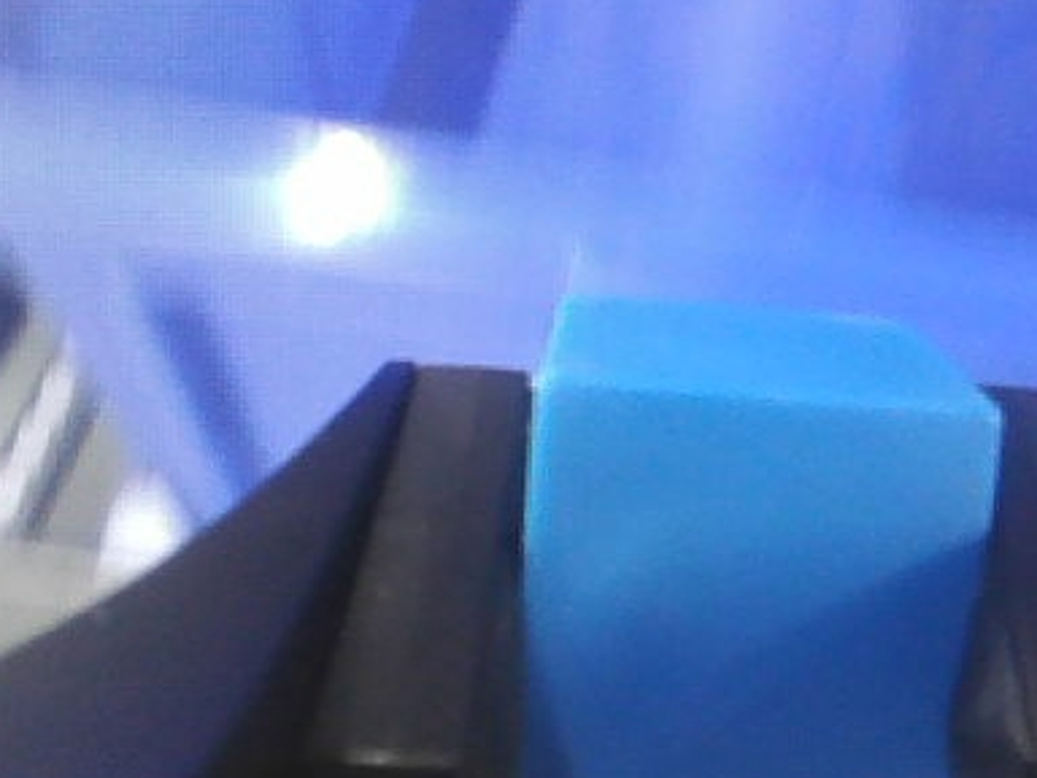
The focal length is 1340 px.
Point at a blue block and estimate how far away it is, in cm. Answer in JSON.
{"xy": [760, 482], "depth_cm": 9.7}
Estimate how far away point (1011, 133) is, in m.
0.448
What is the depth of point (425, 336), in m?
0.224
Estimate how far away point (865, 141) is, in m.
0.440
